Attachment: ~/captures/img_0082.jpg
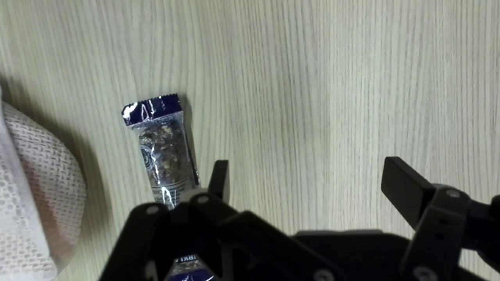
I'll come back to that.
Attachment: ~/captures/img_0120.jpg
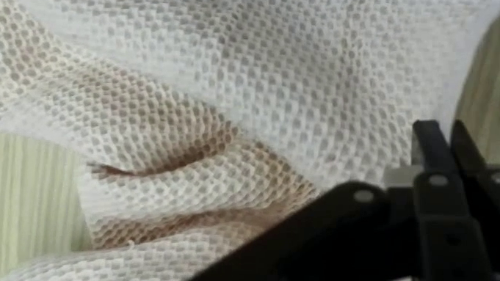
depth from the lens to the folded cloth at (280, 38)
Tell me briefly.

Approximately 22.4 cm.

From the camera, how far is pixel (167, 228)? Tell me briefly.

About 26.0 cm from the camera.

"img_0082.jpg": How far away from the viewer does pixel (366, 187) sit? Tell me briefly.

It's 24.6 cm away.

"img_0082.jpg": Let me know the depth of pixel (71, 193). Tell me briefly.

It's about 22.3 cm away.

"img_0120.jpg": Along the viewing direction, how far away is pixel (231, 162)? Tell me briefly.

Pixel (231, 162) sits about 23.8 cm away.

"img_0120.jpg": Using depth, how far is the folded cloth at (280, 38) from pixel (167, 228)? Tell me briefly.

They're about 10.3 cm apart.

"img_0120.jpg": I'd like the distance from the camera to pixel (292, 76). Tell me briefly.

Looks like 21.4 cm.

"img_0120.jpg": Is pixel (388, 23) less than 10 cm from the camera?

nope

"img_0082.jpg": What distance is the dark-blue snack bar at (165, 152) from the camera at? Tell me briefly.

Close to 22.7 cm.

